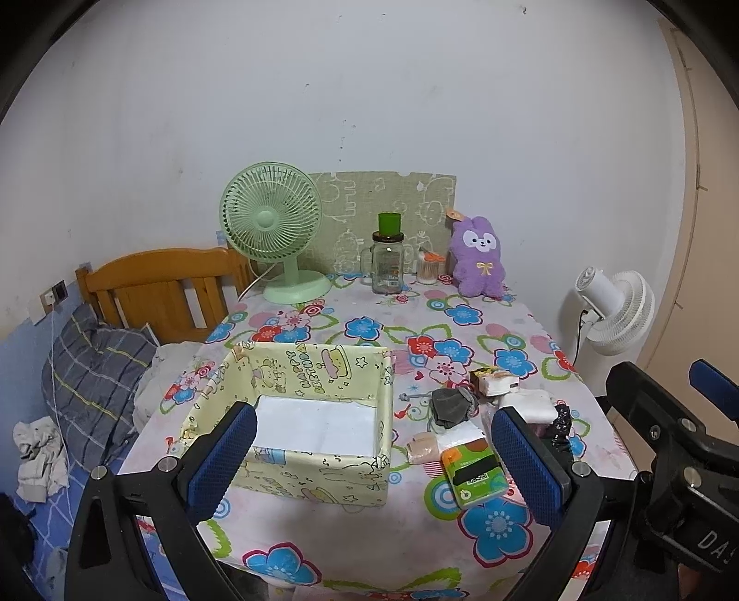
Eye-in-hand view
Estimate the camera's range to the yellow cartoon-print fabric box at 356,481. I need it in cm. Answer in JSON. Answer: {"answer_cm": 21.6}
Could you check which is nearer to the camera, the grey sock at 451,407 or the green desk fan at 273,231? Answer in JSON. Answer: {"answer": "grey sock"}
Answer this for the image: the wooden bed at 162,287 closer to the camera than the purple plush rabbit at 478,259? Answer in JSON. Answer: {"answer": false}
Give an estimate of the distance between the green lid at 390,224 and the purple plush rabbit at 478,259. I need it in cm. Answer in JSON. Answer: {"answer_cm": 23.1}
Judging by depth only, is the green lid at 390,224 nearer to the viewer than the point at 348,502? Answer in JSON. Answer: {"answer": false}
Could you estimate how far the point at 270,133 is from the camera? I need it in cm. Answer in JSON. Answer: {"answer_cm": 59.3}
